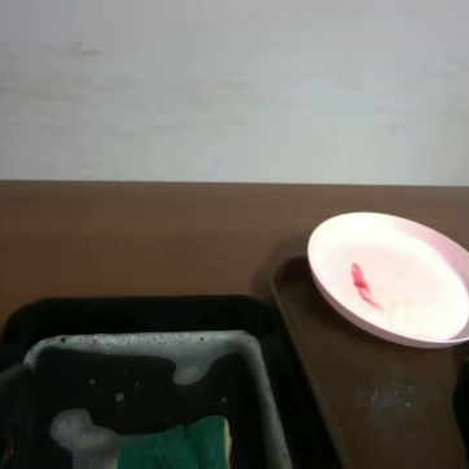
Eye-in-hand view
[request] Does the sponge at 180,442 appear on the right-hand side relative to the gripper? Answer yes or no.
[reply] No
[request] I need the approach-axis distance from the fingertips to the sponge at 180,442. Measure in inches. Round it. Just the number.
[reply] 4
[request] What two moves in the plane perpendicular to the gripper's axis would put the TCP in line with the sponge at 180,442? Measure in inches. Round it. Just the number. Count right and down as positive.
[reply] (-2, 5)
